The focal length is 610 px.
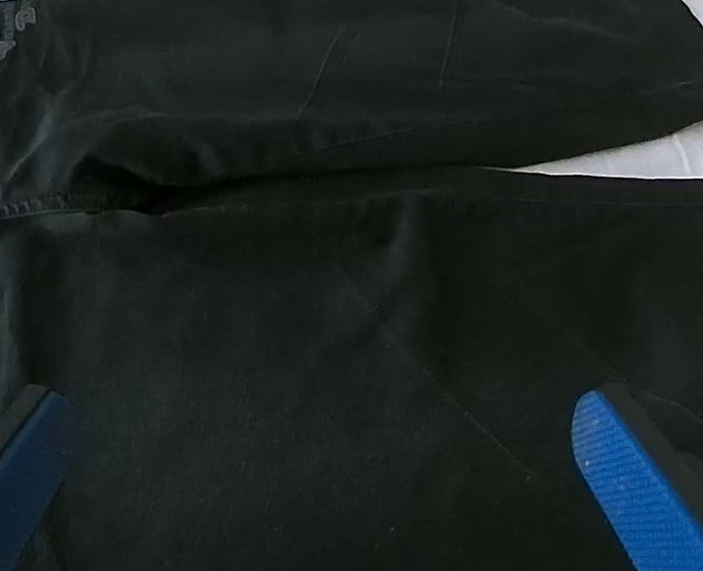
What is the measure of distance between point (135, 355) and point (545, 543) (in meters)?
0.178

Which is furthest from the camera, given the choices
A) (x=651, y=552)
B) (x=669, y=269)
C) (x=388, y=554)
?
(x=669, y=269)

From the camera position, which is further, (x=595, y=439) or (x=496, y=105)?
(x=496, y=105)

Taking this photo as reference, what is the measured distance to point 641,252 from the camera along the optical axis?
0.957 feet

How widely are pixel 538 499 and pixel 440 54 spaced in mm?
275

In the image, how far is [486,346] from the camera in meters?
0.256

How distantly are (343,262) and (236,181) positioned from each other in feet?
0.237

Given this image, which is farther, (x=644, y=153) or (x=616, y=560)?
(x=644, y=153)

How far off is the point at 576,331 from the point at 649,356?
39mm

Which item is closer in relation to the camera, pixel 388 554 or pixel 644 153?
pixel 388 554

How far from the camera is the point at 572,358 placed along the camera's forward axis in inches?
10.07

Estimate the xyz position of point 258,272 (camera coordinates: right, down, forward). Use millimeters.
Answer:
(-41, -6, 268)

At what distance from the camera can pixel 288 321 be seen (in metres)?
0.255

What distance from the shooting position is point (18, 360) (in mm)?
228

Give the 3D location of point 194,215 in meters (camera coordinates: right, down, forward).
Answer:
(-0.074, -0.032, 0.281)

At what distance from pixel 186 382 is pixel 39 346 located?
0.067 metres

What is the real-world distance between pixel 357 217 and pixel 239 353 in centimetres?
9.0

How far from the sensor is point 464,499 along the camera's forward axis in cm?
21.8

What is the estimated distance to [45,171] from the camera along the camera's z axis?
281mm

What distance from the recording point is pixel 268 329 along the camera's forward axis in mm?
252

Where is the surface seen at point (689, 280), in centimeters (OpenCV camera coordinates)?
(17.5, 0.2, 28.4)

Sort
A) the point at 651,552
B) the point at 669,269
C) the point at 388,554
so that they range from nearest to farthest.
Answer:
the point at 651,552, the point at 388,554, the point at 669,269

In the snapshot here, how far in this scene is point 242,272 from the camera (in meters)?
0.267
